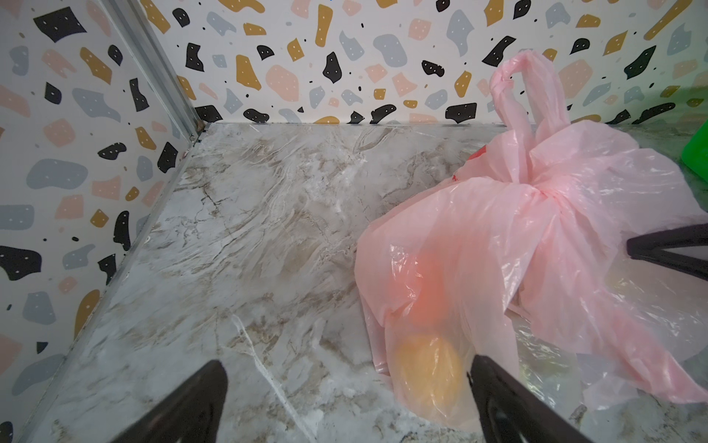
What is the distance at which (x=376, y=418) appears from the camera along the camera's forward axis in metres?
0.223

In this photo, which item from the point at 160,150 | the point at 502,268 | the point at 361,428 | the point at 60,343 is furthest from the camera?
the point at 160,150

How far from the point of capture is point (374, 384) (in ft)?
0.777

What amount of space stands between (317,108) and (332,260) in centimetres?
29.6

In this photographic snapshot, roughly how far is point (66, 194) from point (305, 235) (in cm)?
29.7

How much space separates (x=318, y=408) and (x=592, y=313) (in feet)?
0.719

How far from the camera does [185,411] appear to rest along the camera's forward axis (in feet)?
0.236

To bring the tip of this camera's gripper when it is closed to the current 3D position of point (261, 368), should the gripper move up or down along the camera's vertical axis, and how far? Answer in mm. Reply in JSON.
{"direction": "down", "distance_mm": 78}

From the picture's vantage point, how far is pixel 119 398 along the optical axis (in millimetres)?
237

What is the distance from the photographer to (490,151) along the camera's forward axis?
18.5cm

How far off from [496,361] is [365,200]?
0.249 m

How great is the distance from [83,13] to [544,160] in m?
0.545

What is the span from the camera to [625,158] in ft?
0.528

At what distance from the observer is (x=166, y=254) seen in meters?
0.322

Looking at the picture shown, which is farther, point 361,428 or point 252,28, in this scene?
point 252,28

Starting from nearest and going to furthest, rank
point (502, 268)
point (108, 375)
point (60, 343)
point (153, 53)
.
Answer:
1. point (502, 268)
2. point (108, 375)
3. point (60, 343)
4. point (153, 53)

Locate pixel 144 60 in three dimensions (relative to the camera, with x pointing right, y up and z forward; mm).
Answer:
(-322, 250, 389)

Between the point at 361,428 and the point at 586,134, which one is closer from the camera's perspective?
the point at 586,134

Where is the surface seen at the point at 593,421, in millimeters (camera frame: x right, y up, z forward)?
(216, -157, 218)

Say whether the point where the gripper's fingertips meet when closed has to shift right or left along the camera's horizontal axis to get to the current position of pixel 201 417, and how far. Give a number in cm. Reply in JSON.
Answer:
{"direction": "left", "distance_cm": 4.8}

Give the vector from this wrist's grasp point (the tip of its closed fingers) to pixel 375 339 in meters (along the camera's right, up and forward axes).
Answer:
(0.026, -0.055, 0.162)

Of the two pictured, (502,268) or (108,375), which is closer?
(502,268)

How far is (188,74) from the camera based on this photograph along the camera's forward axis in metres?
0.423

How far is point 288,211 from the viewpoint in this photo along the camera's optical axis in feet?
1.154

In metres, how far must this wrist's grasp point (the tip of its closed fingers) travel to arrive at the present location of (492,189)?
0.135

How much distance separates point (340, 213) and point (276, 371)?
19.2cm

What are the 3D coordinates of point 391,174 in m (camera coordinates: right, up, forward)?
(0.065, 0.081, 0.385)
